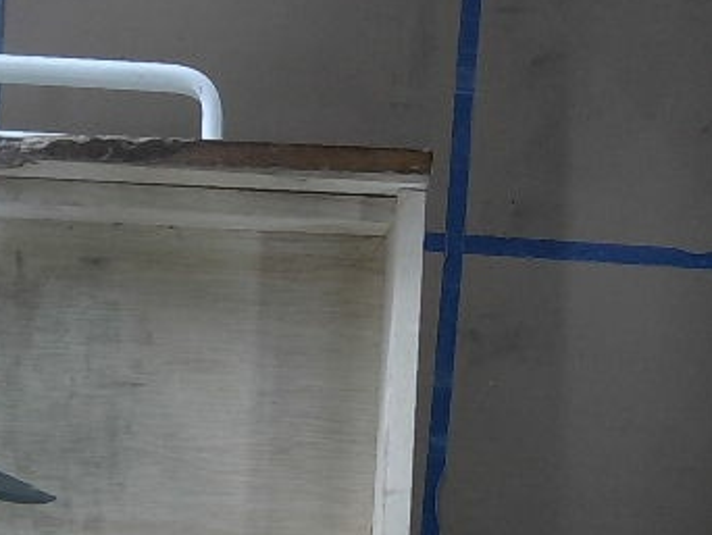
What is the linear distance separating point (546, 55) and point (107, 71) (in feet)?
0.785

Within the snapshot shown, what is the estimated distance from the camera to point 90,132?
1.622 ft

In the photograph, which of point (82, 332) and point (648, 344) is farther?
point (648, 344)

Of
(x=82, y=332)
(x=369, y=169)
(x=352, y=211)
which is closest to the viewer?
(x=369, y=169)

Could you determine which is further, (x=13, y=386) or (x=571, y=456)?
(x=571, y=456)

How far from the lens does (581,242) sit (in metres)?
0.503

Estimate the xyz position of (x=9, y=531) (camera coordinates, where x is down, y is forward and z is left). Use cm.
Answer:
(10.5, 37.2, 13.8)

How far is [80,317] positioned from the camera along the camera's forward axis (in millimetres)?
384

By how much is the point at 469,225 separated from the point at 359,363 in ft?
0.460

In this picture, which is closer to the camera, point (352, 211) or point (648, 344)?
point (352, 211)

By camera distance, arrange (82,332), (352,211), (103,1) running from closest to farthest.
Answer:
(352,211)
(82,332)
(103,1)

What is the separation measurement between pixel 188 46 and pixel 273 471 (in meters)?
0.231

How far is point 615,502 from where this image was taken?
50.4 centimetres

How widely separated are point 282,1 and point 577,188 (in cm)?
17.8

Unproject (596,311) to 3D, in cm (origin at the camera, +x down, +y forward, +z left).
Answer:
(2.3, 50.3, -12.3)

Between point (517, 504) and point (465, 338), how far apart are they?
0.092 meters

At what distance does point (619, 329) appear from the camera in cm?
50.4

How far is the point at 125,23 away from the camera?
49.5 cm

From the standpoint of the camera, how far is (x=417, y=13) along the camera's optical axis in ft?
1.638

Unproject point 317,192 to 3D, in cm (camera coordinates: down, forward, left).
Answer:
(-2.7, 35.5, 1.4)

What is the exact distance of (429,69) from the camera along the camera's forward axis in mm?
500

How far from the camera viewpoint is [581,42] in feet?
1.647

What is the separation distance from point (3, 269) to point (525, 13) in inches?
11.26
